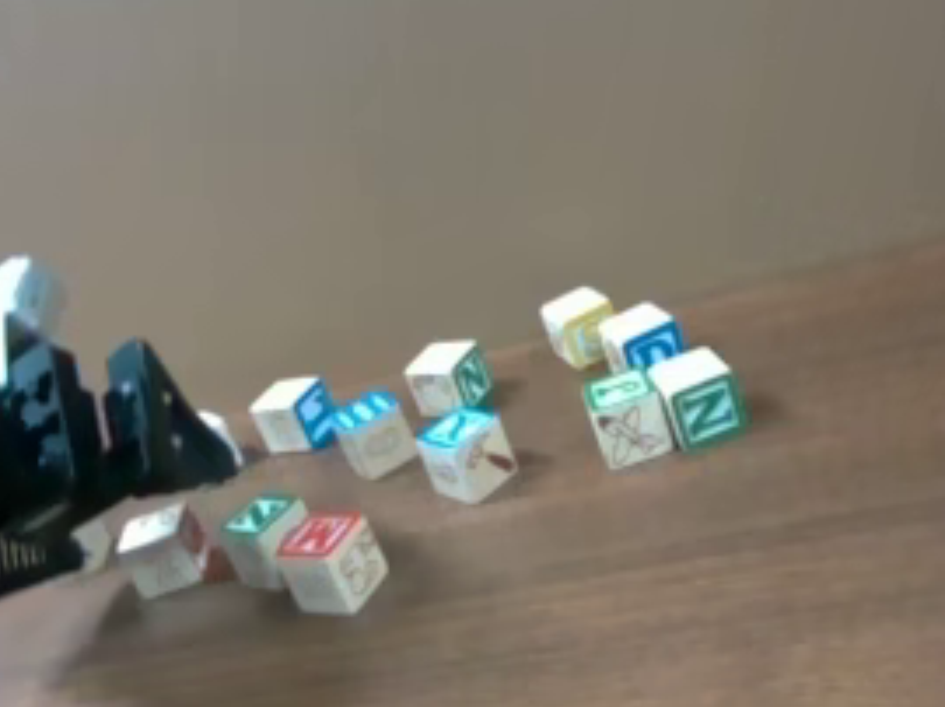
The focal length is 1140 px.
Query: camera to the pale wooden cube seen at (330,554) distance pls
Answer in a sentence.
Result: The camera's distance to the pale wooden cube seen at (330,554) comes out to 18 inches.
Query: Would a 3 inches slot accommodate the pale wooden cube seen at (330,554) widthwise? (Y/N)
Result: Y
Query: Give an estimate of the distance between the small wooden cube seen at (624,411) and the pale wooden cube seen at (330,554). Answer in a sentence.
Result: Measured in 3D, the distance from the small wooden cube seen at (624,411) to the pale wooden cube seen at (330,554) is 5 inches.
